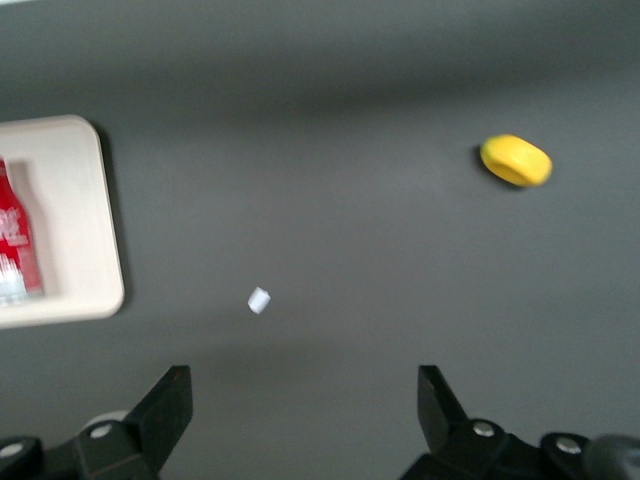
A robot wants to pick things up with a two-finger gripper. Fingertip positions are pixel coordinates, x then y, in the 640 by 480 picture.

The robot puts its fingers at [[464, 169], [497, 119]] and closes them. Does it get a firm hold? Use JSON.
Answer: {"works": false, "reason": "slips"}

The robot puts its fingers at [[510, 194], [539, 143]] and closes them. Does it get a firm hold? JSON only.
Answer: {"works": true}

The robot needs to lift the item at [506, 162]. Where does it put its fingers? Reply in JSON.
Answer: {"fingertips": [[497, 183], [526, 138]]}

